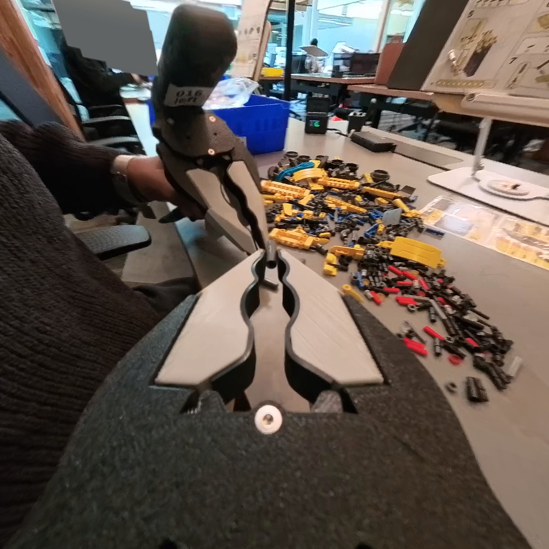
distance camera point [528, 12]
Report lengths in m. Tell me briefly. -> Maybe 0.309 meters.
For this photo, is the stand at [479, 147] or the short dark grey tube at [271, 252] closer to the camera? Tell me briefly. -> I'd say the short dark grey tube.
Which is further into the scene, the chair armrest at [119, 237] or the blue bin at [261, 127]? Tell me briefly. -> That would be the blue bin.
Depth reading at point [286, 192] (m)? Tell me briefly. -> Looks like 0.399 meters.
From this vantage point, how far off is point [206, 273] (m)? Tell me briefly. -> Close to 0.260 meters.
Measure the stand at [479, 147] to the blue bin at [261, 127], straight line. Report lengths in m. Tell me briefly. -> Around 0.437 meters.
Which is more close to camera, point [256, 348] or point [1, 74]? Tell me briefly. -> Point [256, 348] is closer.
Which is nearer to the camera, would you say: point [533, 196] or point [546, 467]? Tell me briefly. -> Looks like point [546, 467].
